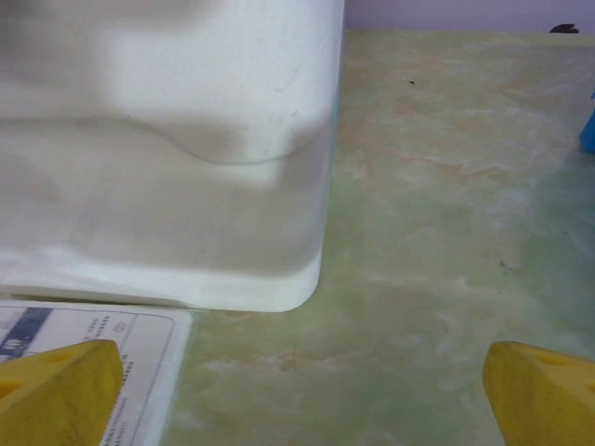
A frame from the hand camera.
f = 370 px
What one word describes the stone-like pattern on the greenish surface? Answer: Marbled
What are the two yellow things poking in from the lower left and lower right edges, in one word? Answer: Fingers
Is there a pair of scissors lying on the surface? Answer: No, there are no scissors in view.
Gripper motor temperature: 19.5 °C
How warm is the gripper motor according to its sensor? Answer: 19.5 °C
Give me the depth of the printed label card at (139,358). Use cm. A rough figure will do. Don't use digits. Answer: Fifteen centimetres
